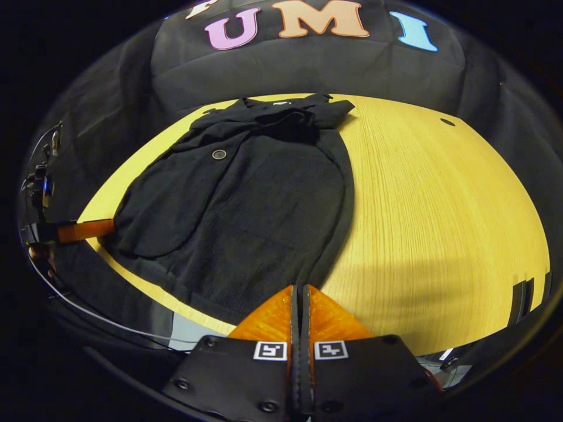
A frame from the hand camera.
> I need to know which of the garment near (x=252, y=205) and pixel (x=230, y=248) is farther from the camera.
That would be the garment near (x=252, y=205).
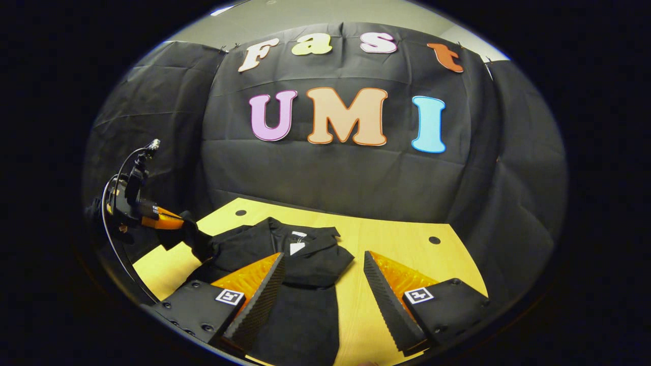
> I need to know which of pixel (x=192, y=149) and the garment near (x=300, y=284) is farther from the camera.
That would be pixel (x=192, y=149).
